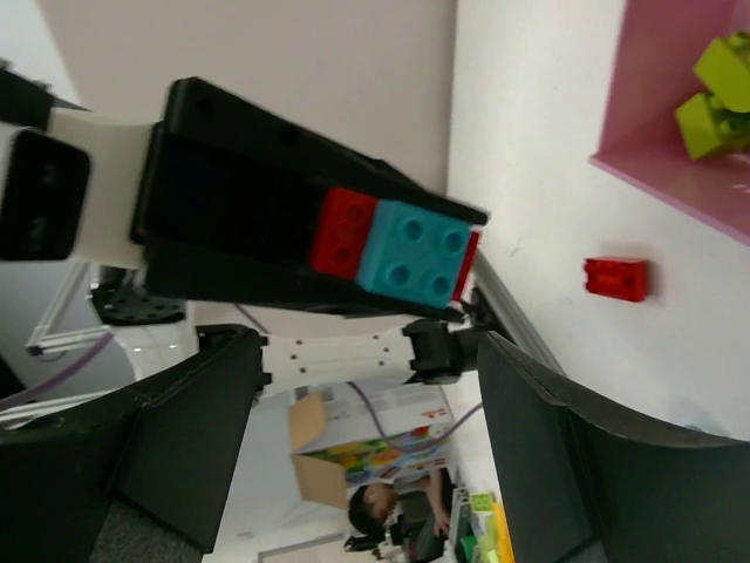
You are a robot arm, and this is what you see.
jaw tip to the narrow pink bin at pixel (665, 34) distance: 24.7 cm
